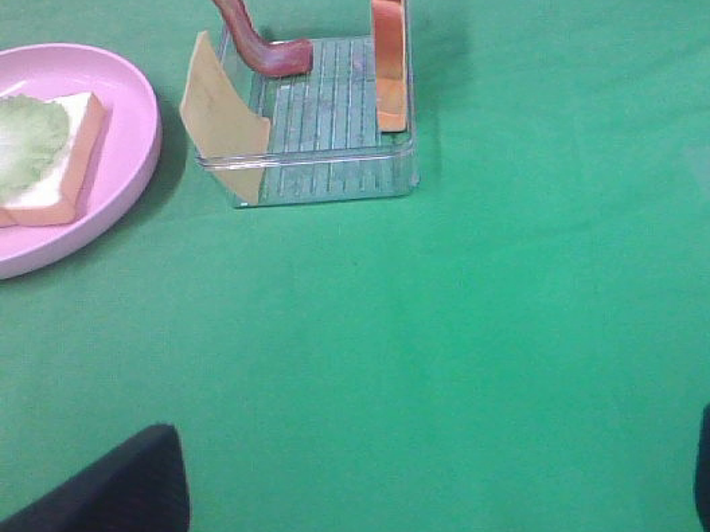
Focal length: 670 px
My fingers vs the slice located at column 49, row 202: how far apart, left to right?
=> About 22.9 cm to the left.
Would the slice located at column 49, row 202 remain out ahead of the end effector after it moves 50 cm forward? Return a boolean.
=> False
